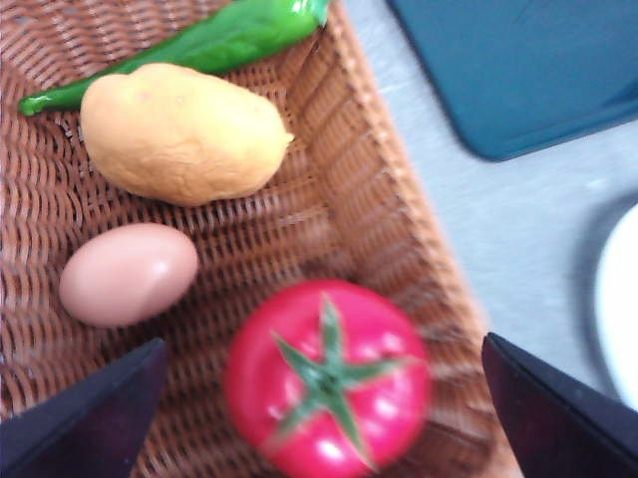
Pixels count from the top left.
forward fingertip travel left to the wicker basket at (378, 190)	11.2 centimetres.
forward fingertip travel left to the yellow-orange lumpy fruit	10.0 centimetres.
forward fingertip travel left to the red tomato	3.1 centimetres.
forward fingertip travel left to the green pepper	15.5 centimetres.
forward fingertip travel left to the egg	7.7 centimetres.
